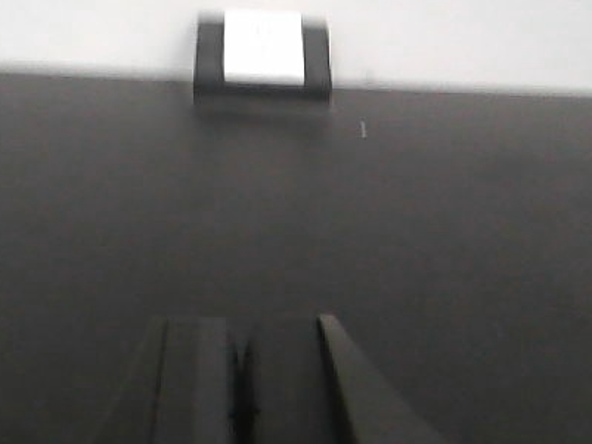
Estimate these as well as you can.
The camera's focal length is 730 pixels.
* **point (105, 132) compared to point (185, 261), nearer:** point (185, 261)
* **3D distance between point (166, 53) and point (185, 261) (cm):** 40.7
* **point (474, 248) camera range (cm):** 52.4
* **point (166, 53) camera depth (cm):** 81.0
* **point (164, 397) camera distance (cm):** 9.4
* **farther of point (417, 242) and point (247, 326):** point (417, 242)
